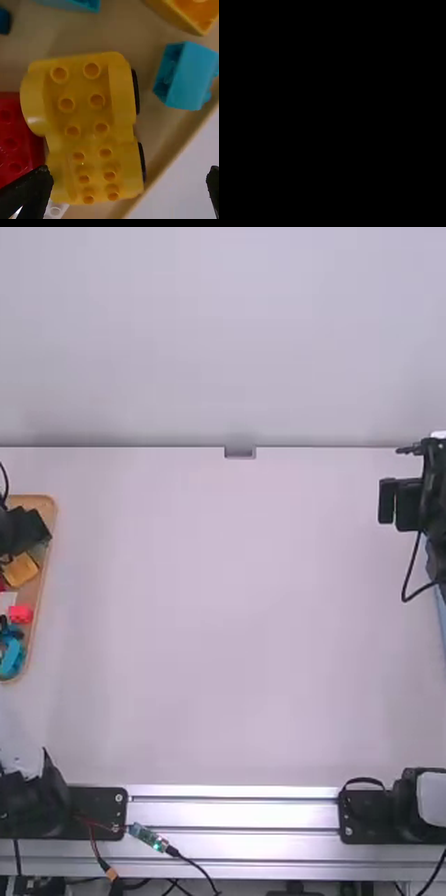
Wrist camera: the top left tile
Q1. How wide should I open the fingers to get around the teal block at pixel (189,75)? (in millimetres) Just the number.
A1. 34

Q2. Depth-wise, which is further back, the red block at pixel (5,137) or the white block at pixel (56,211)?
A2. white block

